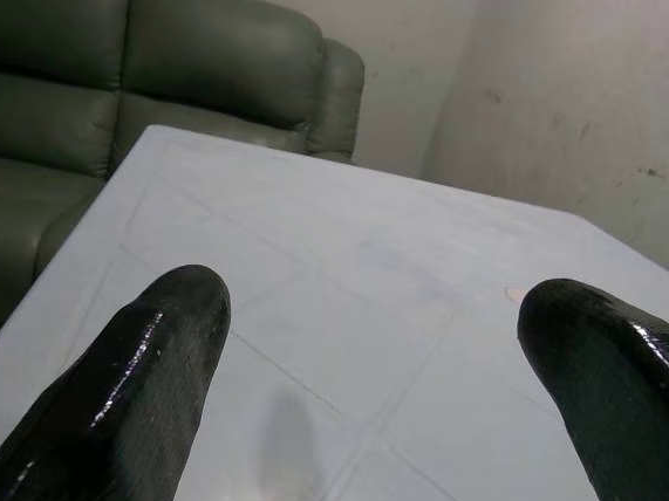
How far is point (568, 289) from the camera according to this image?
88 mm

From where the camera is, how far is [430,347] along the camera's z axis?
12.11 inches

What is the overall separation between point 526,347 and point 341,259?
11.89 inches

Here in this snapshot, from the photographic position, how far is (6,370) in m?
0.203

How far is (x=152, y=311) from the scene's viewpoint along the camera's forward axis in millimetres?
75

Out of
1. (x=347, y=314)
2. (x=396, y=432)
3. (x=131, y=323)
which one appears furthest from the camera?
(x=347, y=314)

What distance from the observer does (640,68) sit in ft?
2.925

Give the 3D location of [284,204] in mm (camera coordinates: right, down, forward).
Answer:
(-52, -48, 493)

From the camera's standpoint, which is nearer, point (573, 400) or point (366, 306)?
point (573, 400)

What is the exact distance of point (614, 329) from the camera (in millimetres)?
73

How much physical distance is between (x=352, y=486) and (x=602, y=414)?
141mm

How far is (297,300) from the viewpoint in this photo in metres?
0.318

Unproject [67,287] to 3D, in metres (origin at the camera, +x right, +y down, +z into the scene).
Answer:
(-0.149, 0.021, 0.266)

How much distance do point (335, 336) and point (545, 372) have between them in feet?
0.667

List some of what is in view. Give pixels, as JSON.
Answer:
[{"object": "green sofa", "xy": [143, 55]}]

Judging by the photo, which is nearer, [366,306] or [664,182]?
[366,306]

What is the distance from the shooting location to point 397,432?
227 millimetres

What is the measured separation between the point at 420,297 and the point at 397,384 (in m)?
0.119
